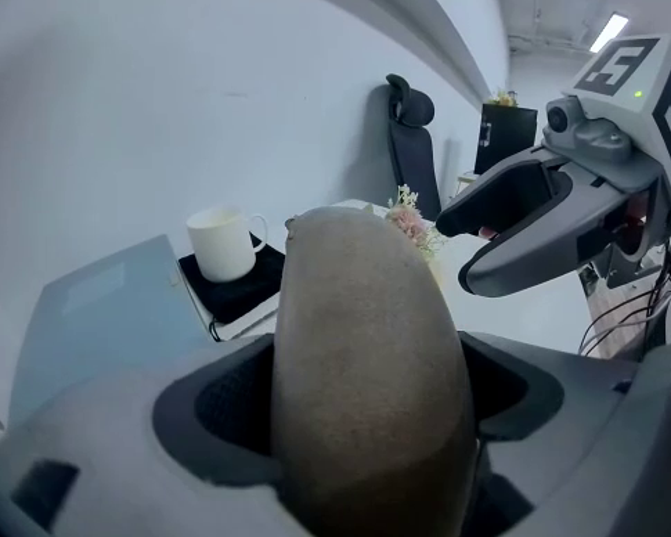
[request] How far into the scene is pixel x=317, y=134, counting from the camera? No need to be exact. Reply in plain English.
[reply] About 501 millimeters from the camera.
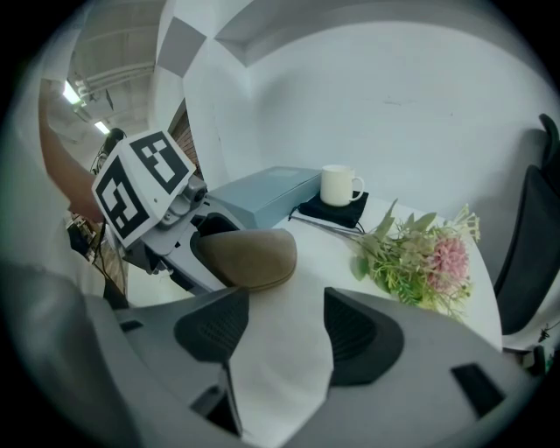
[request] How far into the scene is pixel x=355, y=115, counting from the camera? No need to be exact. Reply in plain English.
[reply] About 312 millimeters from the camera.
